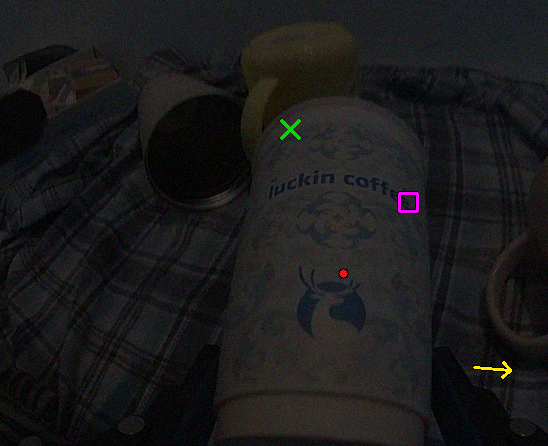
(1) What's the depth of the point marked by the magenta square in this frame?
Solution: 119 millimeters.
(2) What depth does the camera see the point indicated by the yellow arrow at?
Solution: 129 millimeters.
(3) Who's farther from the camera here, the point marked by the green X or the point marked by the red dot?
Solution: The point marked by the green X.
